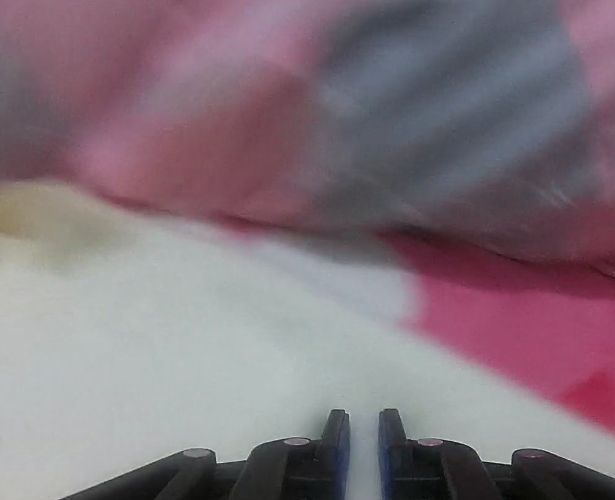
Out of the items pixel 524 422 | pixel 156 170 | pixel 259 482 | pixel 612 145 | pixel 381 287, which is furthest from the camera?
pixel 156 170

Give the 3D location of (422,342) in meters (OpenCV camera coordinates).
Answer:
(0.044, 0.035, 0.171)

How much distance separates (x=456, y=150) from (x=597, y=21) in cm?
8.4

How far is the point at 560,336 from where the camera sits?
175mm

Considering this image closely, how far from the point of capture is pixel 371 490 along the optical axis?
0.373 ft

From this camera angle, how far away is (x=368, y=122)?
18.3 cm

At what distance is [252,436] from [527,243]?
0.148 m

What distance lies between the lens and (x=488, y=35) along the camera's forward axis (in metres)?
0.158

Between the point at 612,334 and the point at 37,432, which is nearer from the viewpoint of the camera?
the point at 37,432

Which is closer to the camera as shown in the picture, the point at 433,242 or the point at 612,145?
the point at 612,145

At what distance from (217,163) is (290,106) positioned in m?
0.050

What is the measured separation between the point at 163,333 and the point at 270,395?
5.3 cm

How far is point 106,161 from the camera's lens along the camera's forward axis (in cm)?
25.8

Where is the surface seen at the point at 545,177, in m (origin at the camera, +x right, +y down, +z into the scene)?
(0.095, -0.032, 0.171)

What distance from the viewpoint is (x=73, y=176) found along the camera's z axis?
286 mm

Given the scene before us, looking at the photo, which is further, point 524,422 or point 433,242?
point 433,242

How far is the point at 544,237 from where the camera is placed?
7.64 inches

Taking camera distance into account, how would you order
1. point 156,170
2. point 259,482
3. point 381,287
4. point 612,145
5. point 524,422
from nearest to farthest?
point 259,482 → point 524,422 → point 612,145 → point 381,287 → point 156,170

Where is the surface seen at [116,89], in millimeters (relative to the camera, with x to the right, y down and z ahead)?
(-124, -104, 268)

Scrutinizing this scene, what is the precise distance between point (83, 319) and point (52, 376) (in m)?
0.030

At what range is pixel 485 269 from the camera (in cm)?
20.6

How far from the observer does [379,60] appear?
174 mm

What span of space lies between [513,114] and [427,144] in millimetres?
37
